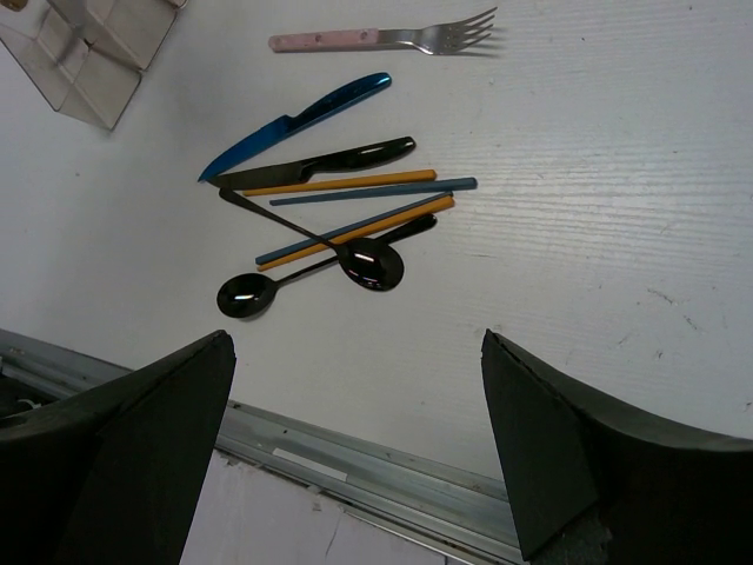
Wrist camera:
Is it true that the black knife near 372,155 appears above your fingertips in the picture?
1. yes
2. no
1
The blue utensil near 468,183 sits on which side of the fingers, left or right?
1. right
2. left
1
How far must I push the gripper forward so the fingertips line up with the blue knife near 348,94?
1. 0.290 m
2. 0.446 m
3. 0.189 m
1
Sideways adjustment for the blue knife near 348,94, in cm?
left by 1.9 cm
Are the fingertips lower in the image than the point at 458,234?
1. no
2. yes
2
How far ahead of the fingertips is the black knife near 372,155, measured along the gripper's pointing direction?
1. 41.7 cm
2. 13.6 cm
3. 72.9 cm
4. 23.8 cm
4
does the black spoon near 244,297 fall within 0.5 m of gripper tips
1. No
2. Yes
2
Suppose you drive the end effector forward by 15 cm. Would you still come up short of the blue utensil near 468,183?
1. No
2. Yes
2
